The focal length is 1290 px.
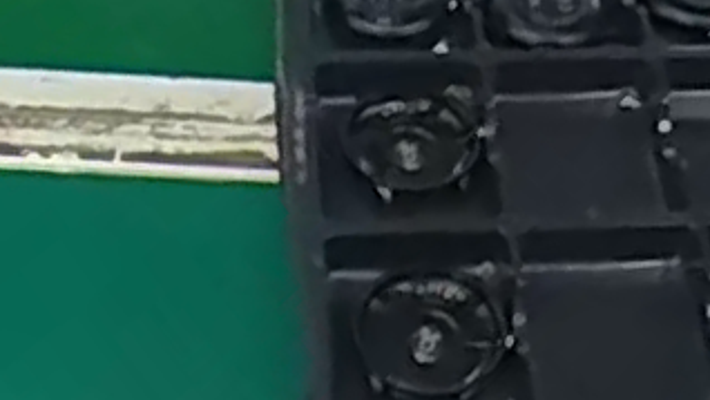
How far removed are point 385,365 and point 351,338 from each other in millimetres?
13

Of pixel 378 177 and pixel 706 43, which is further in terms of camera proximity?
pixel 706 43

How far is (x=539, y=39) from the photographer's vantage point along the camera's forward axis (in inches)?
18.11

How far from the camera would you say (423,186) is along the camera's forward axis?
41.7 cm

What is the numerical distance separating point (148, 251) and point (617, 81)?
40.5cm

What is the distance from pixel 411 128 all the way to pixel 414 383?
9.5 cm

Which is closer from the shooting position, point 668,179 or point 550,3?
point 668,179

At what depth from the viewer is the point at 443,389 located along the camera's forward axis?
0.376 meters

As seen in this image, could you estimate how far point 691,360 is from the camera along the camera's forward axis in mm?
377

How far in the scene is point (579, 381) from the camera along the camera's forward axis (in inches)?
14.48

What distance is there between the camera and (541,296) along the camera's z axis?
0.382 m

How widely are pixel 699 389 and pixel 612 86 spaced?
0.416ft

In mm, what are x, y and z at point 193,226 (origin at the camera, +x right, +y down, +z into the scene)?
(-94, 16, 761)

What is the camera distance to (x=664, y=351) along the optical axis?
1.238 ft

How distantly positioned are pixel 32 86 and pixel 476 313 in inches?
6.89

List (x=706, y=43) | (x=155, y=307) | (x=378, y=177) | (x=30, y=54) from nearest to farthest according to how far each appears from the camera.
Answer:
(x=378, y=177) < (x=706, y=43) < (x=155, y=307) < (x=30, y=54)

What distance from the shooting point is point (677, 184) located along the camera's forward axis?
1.369 feet

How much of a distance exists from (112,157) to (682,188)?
0.188 meters

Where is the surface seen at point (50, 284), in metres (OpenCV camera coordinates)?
(-0.187, 0.052, 0.811)

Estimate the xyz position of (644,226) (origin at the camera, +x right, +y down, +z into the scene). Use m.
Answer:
(0.092, 0.009, 0.408)

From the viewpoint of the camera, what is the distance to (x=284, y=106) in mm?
440

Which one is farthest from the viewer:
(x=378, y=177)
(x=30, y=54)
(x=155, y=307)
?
(x=30, y=54)

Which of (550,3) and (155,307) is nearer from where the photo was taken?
(550,3)
